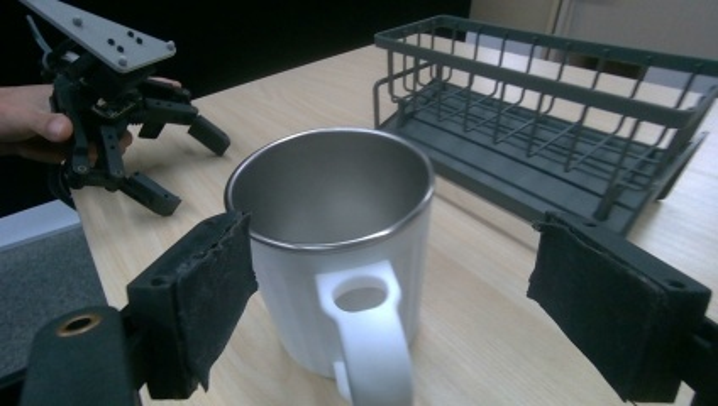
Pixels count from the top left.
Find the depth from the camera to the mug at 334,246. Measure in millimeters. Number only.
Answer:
121
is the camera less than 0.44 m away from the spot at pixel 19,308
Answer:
No
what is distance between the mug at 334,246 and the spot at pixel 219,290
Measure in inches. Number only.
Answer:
1.9
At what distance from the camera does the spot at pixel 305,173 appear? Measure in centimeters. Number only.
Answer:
19.4
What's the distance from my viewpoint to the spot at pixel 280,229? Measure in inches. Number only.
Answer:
7.6
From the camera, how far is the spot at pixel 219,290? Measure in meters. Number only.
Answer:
0.077
